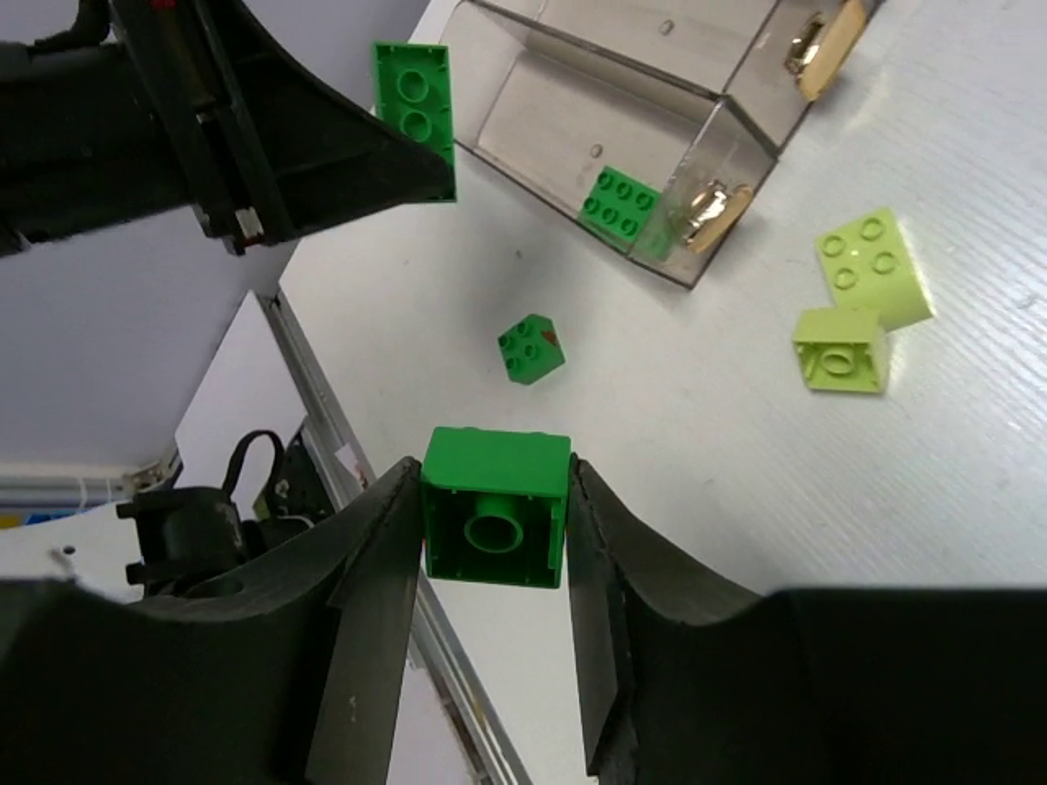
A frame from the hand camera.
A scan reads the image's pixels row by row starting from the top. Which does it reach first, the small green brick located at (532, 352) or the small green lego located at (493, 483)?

The small green brick.

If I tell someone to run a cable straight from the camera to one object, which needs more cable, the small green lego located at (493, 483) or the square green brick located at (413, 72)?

The square green brick.

